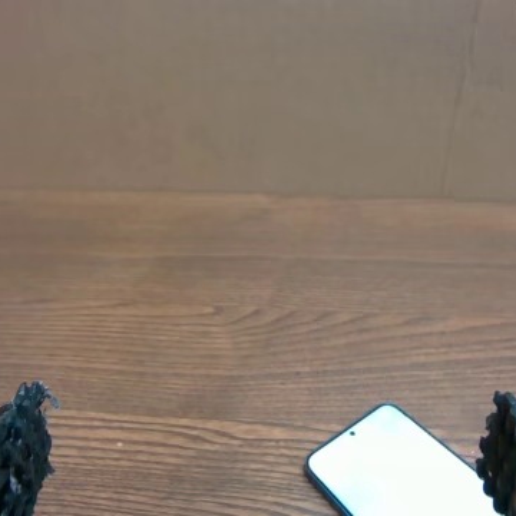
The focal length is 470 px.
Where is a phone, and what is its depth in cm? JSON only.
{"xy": [383, 470], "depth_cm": 26.1}
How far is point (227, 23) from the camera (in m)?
0.531
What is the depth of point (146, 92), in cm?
57.5
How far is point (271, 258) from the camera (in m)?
0.480
